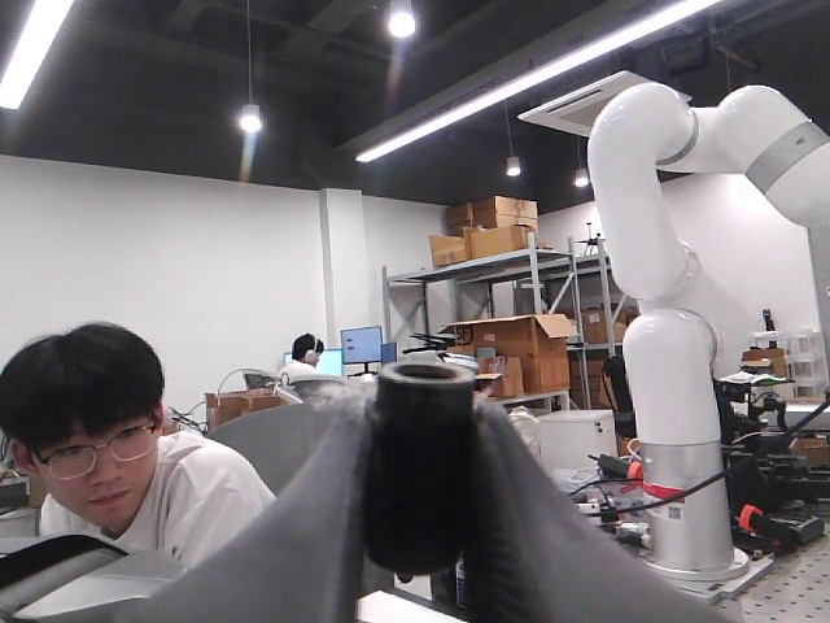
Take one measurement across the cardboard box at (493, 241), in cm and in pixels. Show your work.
Real span ~ 42.0 cm
Edge pixels: (471, 246), (528, 235)
Span in the image = sqrt((528 - 471)**2 + (246 - 235)**2) = 58 px
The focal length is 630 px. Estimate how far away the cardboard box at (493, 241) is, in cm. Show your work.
Depth = focal length * real span / span in the image = 630 * 42.0 / 58 = 456.2 cm
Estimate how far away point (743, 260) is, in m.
4.565
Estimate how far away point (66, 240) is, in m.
3.524
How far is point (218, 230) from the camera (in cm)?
412.7
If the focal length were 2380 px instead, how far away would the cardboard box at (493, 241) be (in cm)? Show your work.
Depth = focal length * real span / span in the image = 2380 * 42.0 / 58 = 1723.4 cm
